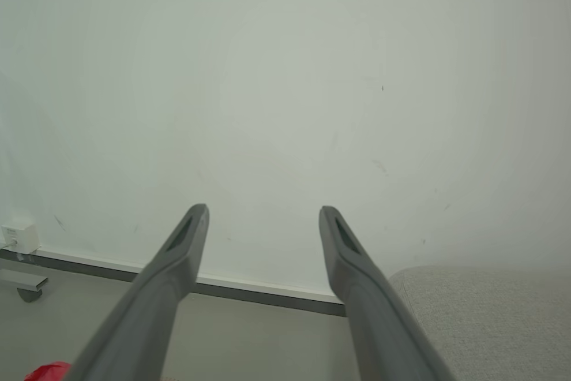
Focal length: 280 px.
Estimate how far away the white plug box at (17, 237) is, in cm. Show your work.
Physical size ≈ 9.8 cm
Endpoints: (4, 240), (37, 235)
Size in the image = √((37 - 4)² + (240 - 235)²) = 33 px
Depth = focal length · physical size / size in the image = 280 · 9.8 / 33 = 83.2 cm
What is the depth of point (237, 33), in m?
0.590
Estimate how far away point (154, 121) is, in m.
0.691
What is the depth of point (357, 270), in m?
0.080
